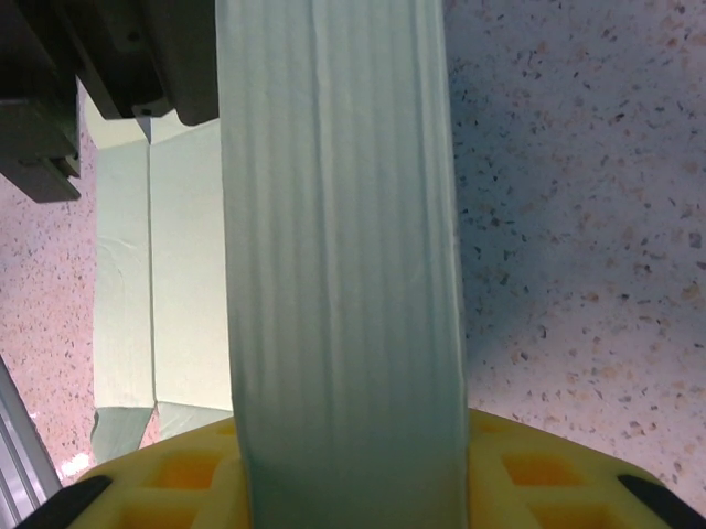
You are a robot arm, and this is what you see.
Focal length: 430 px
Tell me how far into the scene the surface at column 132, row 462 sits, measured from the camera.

2.7in

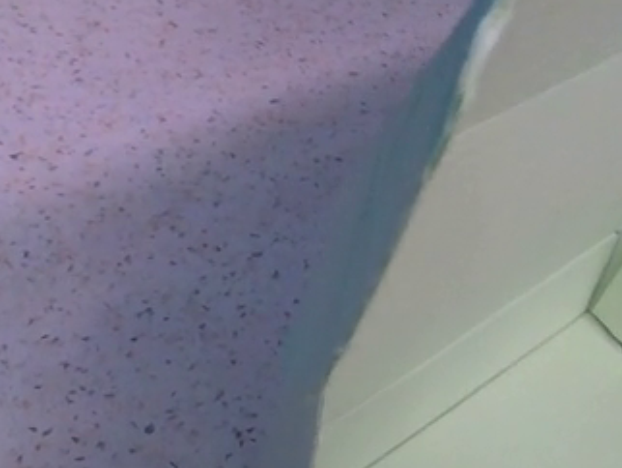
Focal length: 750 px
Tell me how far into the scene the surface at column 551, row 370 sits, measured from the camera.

9.8in

